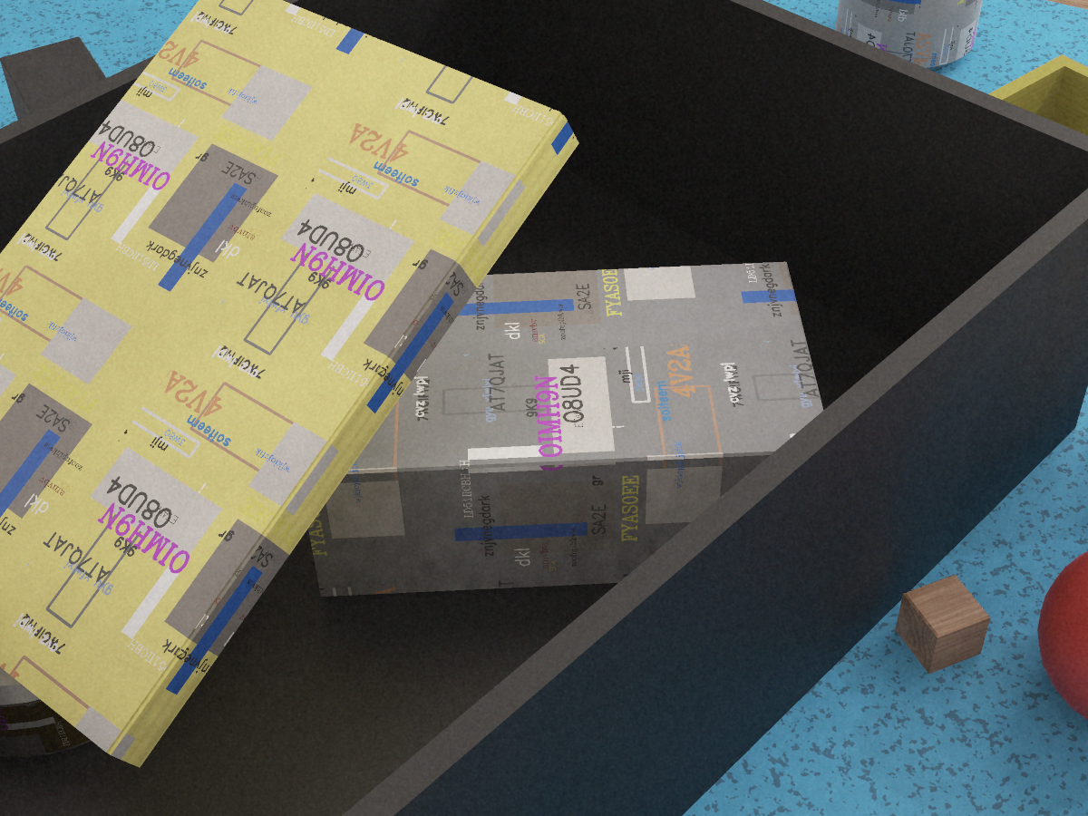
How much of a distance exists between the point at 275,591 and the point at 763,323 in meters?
0.192

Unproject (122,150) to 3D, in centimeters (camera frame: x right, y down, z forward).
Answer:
(-13.7, -8.4, 51.1)

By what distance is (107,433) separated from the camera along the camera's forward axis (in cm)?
46.2

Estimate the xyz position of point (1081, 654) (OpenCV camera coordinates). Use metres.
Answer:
(0.159, 0.073, 0.465)

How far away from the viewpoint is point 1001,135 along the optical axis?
53.4 centimetres

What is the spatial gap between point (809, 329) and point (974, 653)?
0.546 feet

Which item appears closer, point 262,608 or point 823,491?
point 823,491

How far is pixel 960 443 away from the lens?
50.0 centimetres

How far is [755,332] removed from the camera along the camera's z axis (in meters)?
0.538

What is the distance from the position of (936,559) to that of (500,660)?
0.155 meters

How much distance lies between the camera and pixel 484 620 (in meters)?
0.526

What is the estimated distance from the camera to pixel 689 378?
1.711 feet

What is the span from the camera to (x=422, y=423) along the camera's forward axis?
50.9 centimetres

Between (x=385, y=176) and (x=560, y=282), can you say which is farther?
(x=560, y=282)

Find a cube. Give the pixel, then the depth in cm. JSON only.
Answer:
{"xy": [942, 624], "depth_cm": 49.9}

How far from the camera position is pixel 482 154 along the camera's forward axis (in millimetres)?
462

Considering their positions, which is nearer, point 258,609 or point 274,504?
point 274,504

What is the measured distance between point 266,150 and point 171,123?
40 mm
